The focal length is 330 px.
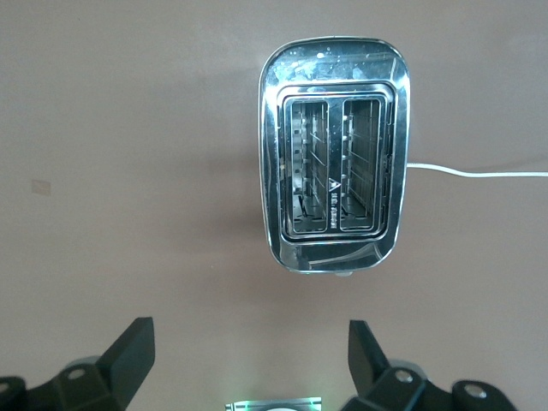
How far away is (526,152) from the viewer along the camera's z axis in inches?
21.06

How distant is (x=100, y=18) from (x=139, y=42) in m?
0.06

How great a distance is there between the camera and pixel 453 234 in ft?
1.88

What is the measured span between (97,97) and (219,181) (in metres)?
0.22

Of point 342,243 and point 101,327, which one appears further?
point 101,327

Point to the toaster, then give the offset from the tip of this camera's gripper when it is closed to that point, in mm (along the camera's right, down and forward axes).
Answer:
(335, 202), offset (75, -64, 196)

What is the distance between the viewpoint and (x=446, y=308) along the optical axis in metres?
0.62

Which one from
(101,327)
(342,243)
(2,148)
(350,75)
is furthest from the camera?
(101,327)

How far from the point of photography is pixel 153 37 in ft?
1.53

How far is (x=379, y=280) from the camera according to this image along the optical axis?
597 mm

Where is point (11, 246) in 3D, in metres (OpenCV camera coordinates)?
(-0.448, 0.067, 0.555)

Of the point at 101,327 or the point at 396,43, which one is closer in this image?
the point at 396,43

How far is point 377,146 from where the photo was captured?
1.149 feet

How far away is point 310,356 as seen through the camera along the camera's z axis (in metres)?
0.64

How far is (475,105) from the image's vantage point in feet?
1.67

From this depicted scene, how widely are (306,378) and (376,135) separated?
0.53 m

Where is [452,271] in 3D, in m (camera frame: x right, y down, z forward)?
(0.319, 0.116, 0.596)

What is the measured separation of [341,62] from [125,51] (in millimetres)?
331
